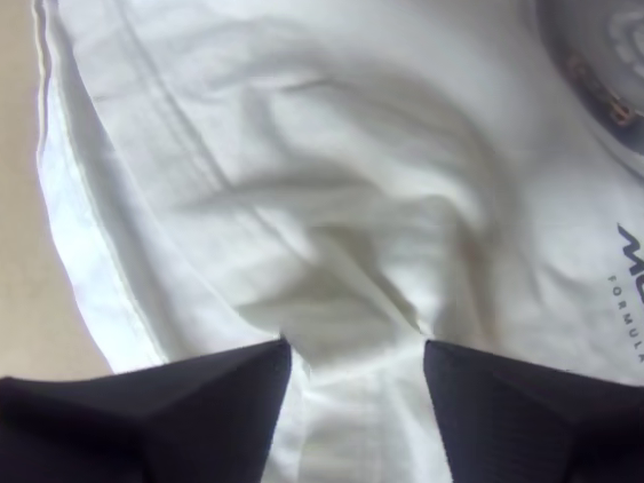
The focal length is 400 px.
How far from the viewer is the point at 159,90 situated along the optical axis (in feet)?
0.443

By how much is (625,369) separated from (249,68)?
0.191m

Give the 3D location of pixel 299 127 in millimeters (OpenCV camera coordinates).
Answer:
(-8, -40, 134)

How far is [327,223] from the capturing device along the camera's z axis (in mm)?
130

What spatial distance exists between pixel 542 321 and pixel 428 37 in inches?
4.62

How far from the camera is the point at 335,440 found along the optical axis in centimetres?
13.1

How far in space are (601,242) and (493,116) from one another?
0.065 m

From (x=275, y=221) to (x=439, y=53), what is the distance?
0.091m

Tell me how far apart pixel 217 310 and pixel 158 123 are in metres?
0.072

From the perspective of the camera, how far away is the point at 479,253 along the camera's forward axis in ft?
0.410

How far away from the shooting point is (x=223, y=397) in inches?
2.73

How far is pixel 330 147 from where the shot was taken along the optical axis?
0.438 ft

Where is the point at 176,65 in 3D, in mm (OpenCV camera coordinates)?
(-58, -68, 137)

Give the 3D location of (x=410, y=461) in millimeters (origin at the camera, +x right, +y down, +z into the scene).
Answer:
(31, 82, 128)

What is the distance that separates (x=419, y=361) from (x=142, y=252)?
0.338 ft

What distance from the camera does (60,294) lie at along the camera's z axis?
0.136 m

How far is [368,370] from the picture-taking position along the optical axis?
12.8cm

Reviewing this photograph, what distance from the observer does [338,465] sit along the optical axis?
130 millimetres
